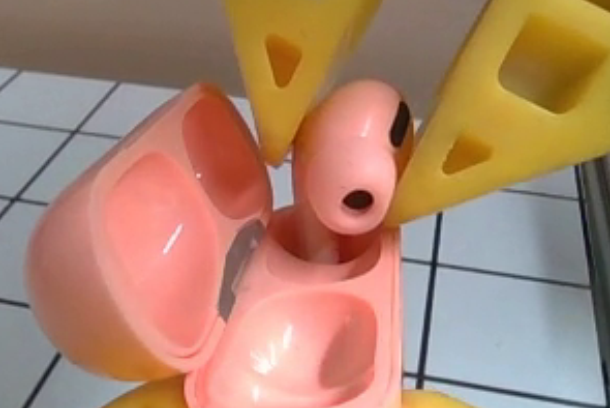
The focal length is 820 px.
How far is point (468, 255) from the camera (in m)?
0.541
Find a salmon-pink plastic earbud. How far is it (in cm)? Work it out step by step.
Position in the image: (354, 143)
Endpoints: (323, 224), (376, 81)
Size in pixels = √((376 - 323)² + (224 - 81)²) = 153 px
Real size ≈ 2.0 cm
Depth = focal length × real size / size in pixels = 820 × 2.0 / 153 = 10.7 cm
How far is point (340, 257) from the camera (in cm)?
10.8
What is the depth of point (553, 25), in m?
0.099
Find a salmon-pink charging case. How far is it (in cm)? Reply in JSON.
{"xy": [286, 344], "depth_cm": 9.1}
